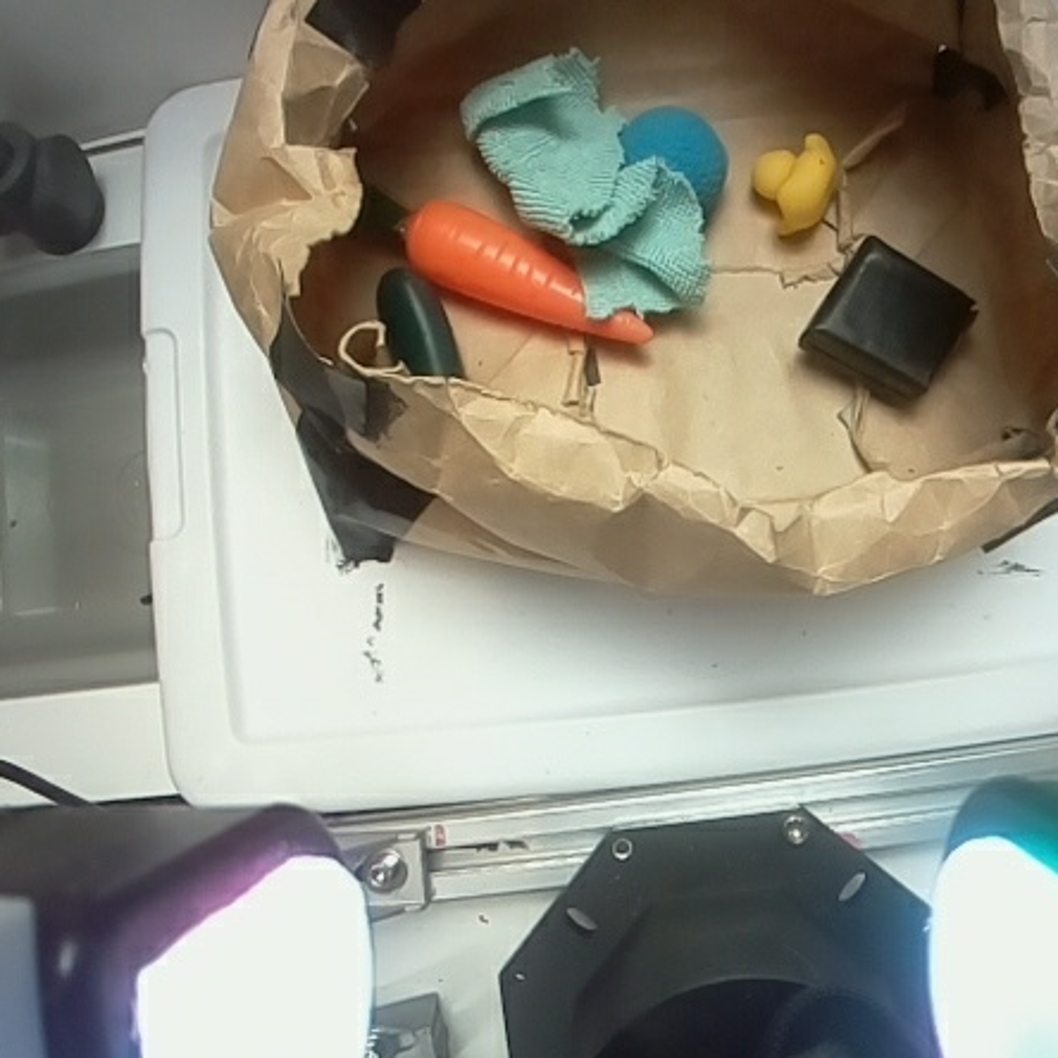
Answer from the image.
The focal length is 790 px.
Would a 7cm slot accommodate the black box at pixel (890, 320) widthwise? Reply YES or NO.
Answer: YES
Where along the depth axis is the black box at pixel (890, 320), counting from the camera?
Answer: About 0.277m from the camera.
